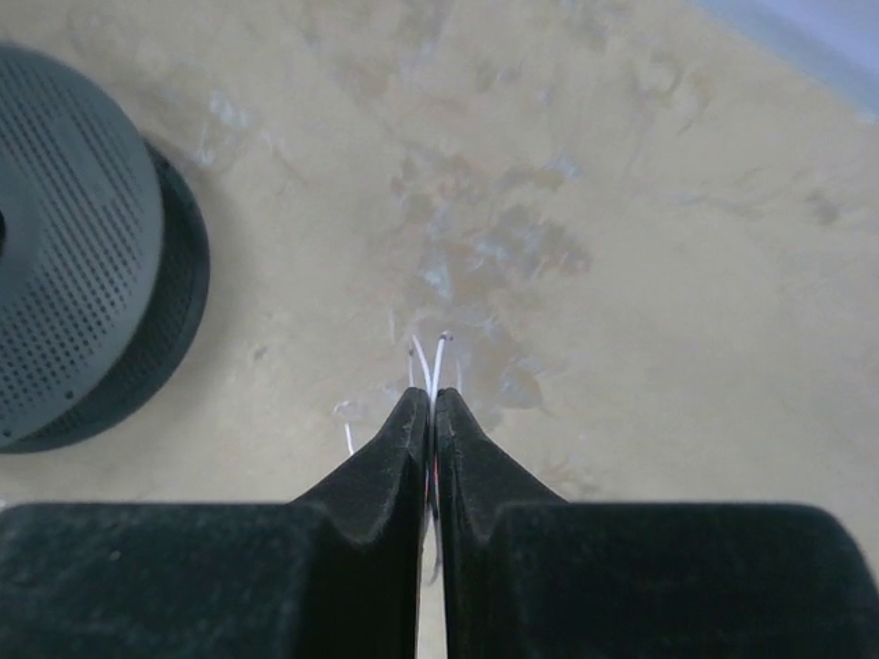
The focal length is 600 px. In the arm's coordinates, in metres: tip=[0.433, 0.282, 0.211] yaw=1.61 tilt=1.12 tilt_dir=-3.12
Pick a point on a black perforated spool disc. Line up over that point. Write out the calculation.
Black perforated spool disc: at (3, 181)
Where the gripper would land: (426, 441)
Error right in the image ≈ -0.199 m
Error up in the image ≈ 0.115 m
Image right, in the arm's axes = (cos(yaw), sin(yaw)) = (cos(1.61), sin(1.61)) = (-0.039, 0.999)
Image up, in the arm's axes = (-sin(yaw), cos(yaw)) = (-0.999, -0.039)
Move = error right × image right + error up × image up = -0.199 × (-0.039, 0.999) + 0.115 × (-0.999, -0.039) = (-0.107, -0.203) m
Target = tip + move = (0.433, 0.282) + (-0.107, -0.203) = (0.326, 0.079) m
Length of the move = √((-0.107)² + (-0.203)²) = 0.229 m
Lined up to begin with (within 0.02 m)? 0.229 ≥ 0.02, so no
